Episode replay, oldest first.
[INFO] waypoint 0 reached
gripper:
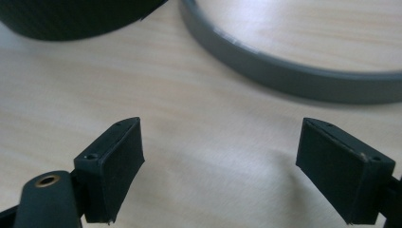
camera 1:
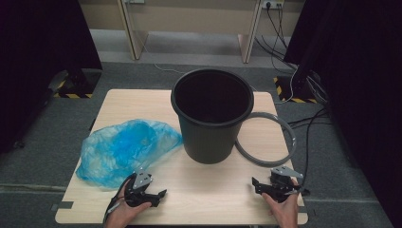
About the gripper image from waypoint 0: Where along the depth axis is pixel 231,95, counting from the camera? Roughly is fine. Roughly 6 in
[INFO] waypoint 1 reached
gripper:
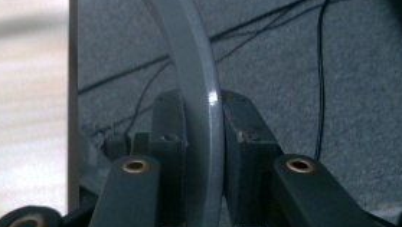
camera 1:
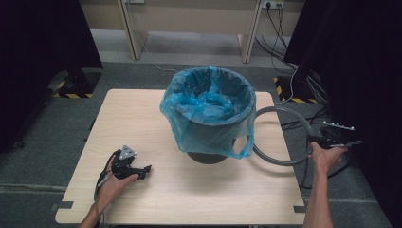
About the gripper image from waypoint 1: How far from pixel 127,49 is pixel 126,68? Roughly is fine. Roughly 3 in
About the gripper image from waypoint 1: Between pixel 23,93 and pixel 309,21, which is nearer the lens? Pixel 23,93
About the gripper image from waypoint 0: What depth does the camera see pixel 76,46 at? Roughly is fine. Roughly 7 in
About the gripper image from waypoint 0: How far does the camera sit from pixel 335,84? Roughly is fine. Roughly 5 in
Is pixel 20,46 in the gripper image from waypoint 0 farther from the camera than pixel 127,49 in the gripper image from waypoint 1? Nope
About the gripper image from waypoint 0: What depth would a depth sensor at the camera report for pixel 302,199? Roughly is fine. Roughly 4 in
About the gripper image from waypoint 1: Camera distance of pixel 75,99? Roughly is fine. Roughly 7 in
